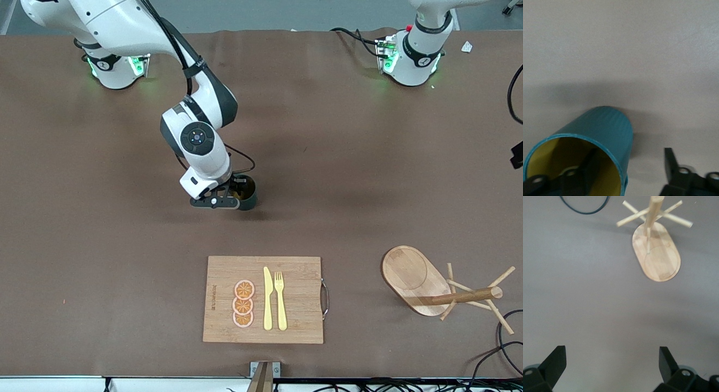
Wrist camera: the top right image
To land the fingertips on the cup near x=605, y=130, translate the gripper 2.3 centimetres left, 2.9 centimetres up and 1.3 centimetres back.
